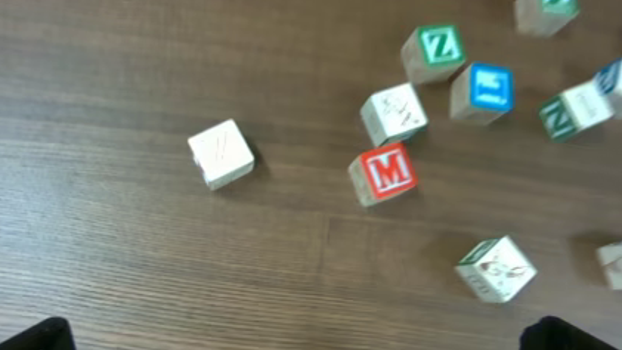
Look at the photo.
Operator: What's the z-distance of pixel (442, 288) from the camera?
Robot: Depth: 318 millimetres.
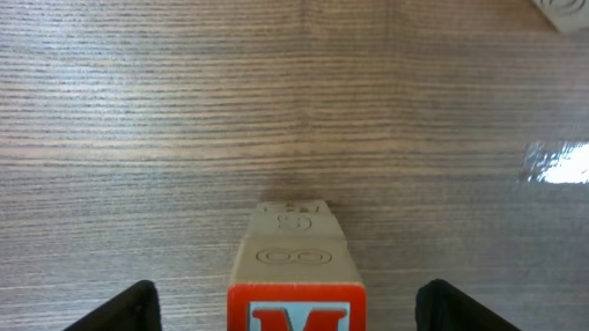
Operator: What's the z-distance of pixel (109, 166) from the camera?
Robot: Depth: 165 millimetres.
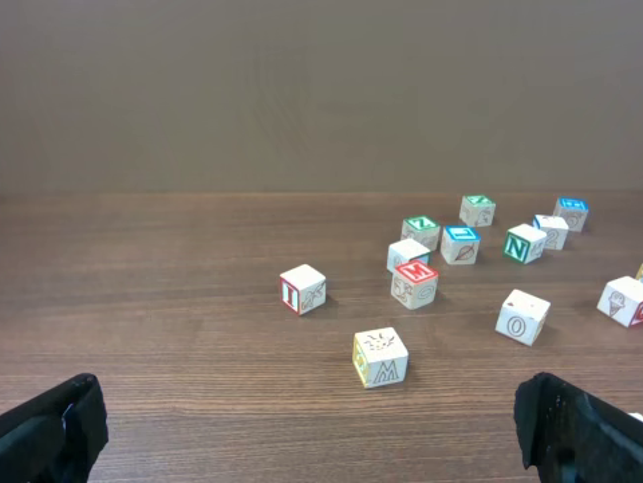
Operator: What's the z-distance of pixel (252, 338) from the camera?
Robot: Depth: 361 millimetres.
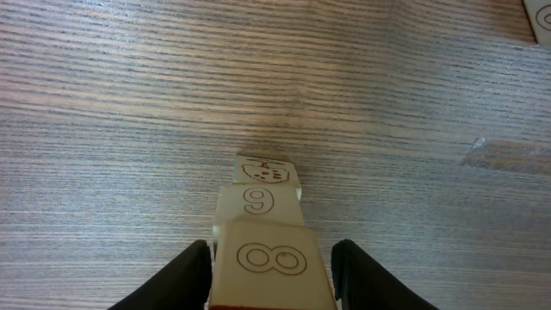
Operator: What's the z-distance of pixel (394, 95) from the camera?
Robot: Depth: 139 millimetres.
